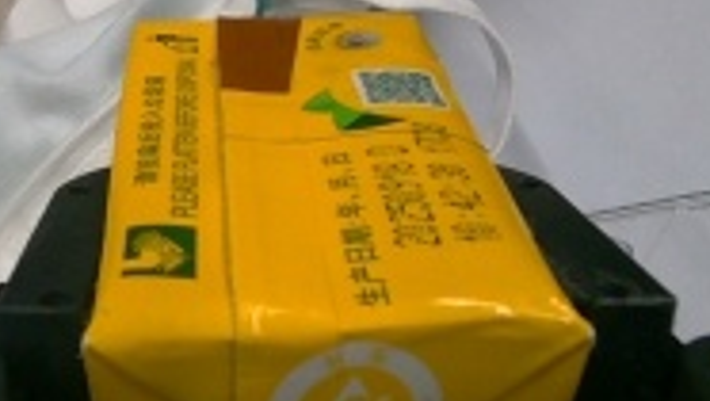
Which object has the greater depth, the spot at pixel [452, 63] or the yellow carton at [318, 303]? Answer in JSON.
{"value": "spot at pixel [452, 63]"}
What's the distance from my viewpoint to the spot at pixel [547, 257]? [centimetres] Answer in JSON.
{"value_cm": 8.3}
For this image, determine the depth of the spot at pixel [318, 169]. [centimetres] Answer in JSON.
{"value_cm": 8.3}
